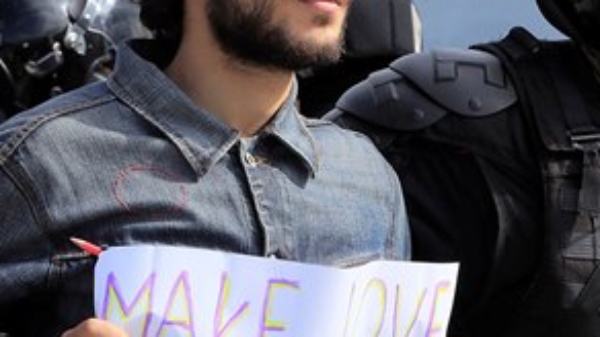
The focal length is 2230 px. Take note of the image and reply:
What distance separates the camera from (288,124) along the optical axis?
110 inches

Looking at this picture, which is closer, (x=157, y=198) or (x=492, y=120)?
(x=157, y=198)

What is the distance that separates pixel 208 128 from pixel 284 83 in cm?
13

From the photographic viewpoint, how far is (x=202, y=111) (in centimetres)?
272

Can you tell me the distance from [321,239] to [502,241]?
2.31ft

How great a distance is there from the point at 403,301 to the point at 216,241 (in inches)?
9.7

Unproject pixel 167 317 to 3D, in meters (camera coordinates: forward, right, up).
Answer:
(2.48, -0.15, -0.17)

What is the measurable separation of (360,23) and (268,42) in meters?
2.51

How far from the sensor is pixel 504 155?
3.44 m

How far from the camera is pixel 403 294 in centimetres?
258

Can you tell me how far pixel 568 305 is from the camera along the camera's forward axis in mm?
3364

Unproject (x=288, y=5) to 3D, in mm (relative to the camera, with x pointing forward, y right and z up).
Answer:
(2701, -14, 197)

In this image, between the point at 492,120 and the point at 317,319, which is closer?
the point at 317,319

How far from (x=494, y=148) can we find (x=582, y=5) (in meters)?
0.38

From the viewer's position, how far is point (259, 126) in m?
2.79

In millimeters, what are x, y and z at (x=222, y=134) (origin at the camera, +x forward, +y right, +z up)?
(2720, -94, 41)

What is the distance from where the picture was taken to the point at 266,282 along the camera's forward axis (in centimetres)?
249

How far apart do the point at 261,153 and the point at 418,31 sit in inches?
102

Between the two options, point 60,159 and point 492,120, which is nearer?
point 60,159

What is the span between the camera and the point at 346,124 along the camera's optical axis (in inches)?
139

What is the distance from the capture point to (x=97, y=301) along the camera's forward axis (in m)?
2.48
